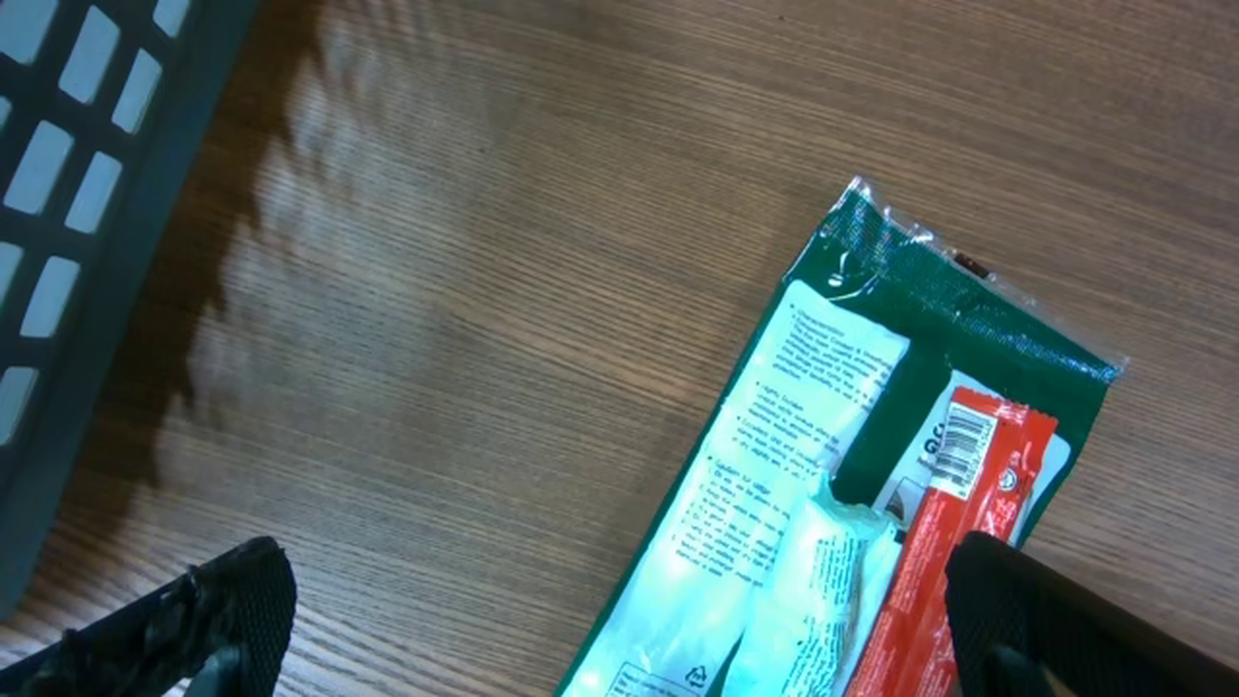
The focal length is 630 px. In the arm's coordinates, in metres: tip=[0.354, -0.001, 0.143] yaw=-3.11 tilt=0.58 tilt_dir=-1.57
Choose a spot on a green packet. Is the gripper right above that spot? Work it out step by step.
Green packet: at (893, 326)
Where the gripper would land: (613, 485)
Gap right in the image ≈ 0.108 m
Gap up in the image ≈ 0.064 m
Image right, in the arm's axes = (cos(yaw), sin(yaw)) = (cos(-3.11), sin(-3.11)) = (-1.000, -0.032)
Image up, in the arm's axes = (-sin(yaw), cos(yaw)) = (0.032, -1.000)
Move = gap right · image right + gap up · image up = 0.108 · (-1.000, -0.032) + 0.064 · (0.032, -1.000) = (-0.106, -0.067) m
New position = tip + move = (0.354, -0.001) + (-0.106, -0.067) = (0.248, -0.068) m
Distance to move = √((-0.106)² + (-0.067)²) = 0.125 m
Lined up (within 0.02 m)? 0.125 ≥ 0.02, so no
